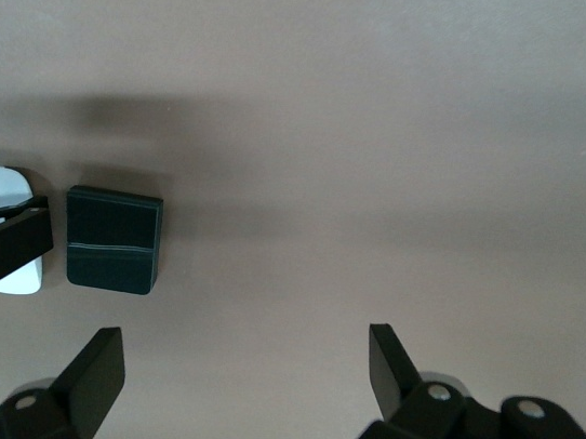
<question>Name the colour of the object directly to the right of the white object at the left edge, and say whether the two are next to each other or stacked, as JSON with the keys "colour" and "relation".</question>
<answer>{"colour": "dark green", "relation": "next to each other"}</answer>
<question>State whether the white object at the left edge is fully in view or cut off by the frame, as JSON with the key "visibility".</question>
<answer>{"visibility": "cut off"}</answer>
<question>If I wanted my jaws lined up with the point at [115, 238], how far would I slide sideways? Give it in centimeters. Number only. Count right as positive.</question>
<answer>-11.2</answer>
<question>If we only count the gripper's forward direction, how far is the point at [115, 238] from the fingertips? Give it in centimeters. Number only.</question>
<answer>16.6</answer>
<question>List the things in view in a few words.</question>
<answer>dark green box-like object, white rounded object partly in view, black gripper parts, plain pale surface</answer>
